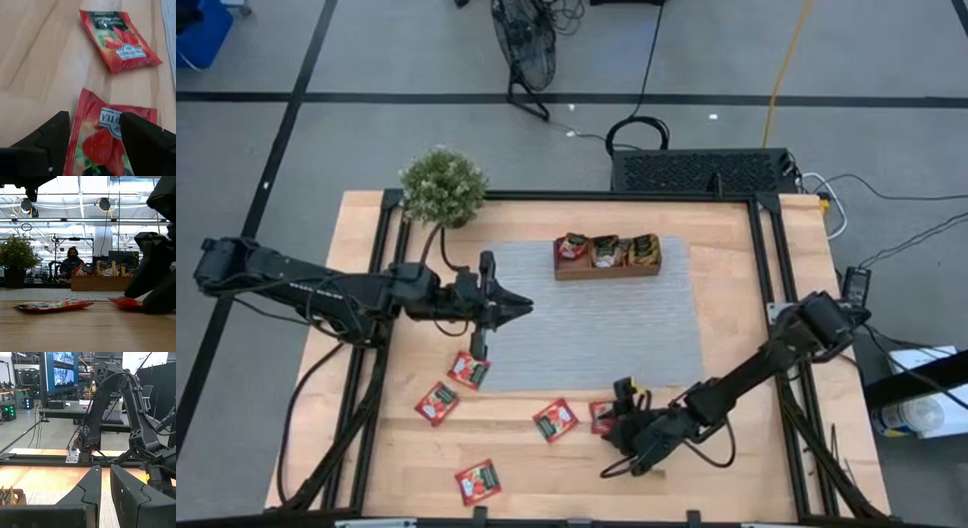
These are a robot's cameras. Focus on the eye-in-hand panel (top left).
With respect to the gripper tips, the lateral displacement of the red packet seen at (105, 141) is 7 millimetres right.
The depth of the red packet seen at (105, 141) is 106 millimetres.
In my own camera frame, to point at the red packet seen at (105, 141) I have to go down.
